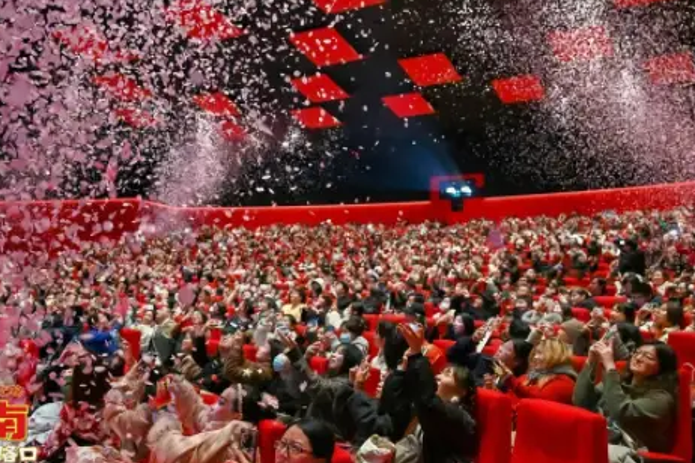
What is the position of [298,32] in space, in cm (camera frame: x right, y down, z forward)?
(-64, -259, 848)

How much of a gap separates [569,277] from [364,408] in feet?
18.9

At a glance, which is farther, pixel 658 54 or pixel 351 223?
pixel 351 223

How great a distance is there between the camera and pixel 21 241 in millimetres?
13556

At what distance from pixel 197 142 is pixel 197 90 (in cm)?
431

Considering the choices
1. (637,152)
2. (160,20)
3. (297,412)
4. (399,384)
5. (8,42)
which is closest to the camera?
(399,384)

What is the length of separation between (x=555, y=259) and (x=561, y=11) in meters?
3.05

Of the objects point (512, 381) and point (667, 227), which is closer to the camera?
point (512, 381)

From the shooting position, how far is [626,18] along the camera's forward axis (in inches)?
314

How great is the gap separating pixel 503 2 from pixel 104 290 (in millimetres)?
5931

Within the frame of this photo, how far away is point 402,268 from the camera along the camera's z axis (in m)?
9.46

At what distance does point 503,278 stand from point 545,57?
3.70m

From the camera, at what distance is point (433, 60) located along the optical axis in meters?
9.73

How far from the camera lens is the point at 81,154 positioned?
50.2ft

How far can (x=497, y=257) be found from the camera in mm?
9220

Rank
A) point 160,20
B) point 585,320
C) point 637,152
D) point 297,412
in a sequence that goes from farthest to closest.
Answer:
1. point 637,152
2. point 160,20
3. point 585,320
4. point 297,412

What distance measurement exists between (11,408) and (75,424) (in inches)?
15.8

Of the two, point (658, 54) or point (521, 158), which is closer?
point (658, 54)

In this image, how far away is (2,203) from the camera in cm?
1347

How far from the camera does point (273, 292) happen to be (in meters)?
7.91

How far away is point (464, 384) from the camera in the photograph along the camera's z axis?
264 centimetres

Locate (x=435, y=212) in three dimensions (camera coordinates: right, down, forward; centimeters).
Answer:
(184, -40, 1392)

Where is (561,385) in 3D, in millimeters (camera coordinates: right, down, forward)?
(920, 662, 2916)
